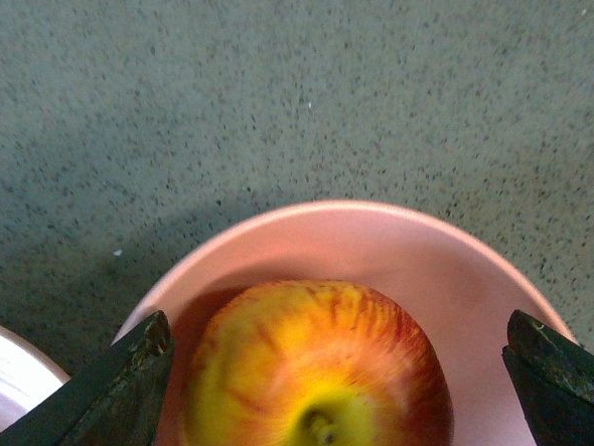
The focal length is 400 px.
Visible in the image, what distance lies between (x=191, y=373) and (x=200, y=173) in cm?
10.3

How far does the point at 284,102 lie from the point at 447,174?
0.086m

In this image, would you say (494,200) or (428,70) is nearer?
(494,200)

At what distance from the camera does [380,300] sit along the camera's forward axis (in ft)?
0.329

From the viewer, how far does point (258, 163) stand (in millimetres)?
185

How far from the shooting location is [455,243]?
0.373 feet

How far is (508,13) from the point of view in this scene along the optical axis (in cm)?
23.7

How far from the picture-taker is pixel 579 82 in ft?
0.728

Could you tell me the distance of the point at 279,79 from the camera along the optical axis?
0.204m

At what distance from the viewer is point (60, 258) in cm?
15.9

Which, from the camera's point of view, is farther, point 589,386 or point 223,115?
point 223,115

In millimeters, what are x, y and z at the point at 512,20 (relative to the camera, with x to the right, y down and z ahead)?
(126, -118, 235)

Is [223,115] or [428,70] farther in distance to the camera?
[428,70]

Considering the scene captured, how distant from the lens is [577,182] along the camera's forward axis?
197 millimetres

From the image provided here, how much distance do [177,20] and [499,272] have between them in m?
0.197

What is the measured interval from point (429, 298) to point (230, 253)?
0.219ft

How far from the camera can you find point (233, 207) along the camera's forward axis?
0.176m

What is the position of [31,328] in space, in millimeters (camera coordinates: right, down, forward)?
(-99, 39, 147)

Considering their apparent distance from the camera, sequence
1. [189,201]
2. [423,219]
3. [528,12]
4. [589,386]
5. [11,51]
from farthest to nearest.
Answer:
[528,12] > [11,51] > [189,201] > [423,219] > [589,386]

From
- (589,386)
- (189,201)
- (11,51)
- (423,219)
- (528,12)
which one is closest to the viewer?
(589,386)

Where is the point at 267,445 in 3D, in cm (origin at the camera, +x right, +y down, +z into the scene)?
(-0.6, 4.8, 8.5)

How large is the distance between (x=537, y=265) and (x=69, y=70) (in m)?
0.237

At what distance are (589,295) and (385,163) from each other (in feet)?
0.354
